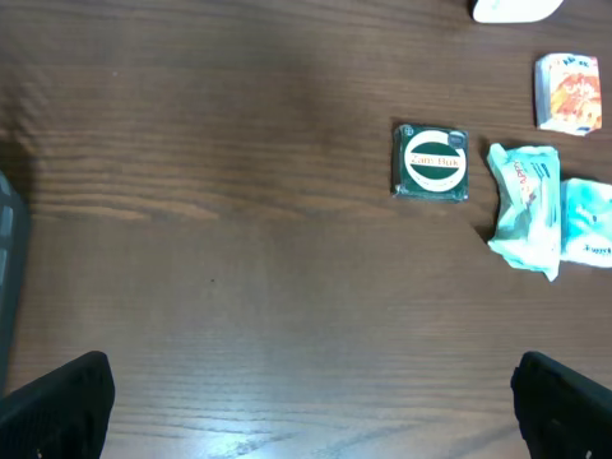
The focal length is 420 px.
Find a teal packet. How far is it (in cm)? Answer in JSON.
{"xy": [525, 167], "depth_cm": 36.9}
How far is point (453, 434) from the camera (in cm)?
35.4
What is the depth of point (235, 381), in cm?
34.3
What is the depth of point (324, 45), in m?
0.400
